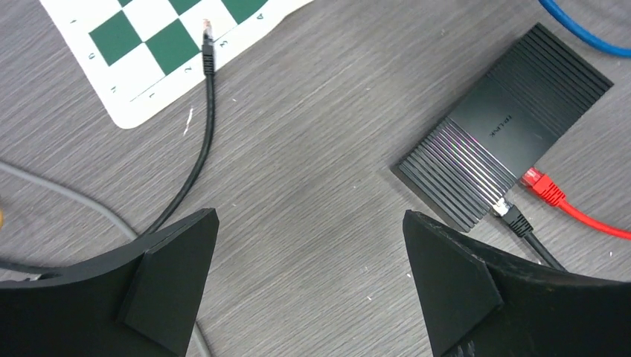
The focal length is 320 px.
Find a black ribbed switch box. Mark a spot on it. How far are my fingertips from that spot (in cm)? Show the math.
Where the fingertips would meet: pixel (308, 219), depth ~ 14.9 cm
Black ribbed switch box: pixel (539, 87), depth ~ 21.6 cm
Forward = object depth - fingertip depth = 21.6 - 14.9 = 6.7 cm
Right of the fingertips ~ 15.5 cm
Down from the fingertips ~ -8.1 cm
Straight-line distance = sqrt(forward**2 + right**2 + down**2) = sqrt(6.7**2 + 15.5**2 + (-8.1)**2) = 18.7 cm
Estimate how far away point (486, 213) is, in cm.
21.6
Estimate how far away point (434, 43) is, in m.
0.25
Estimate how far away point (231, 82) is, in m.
0.26
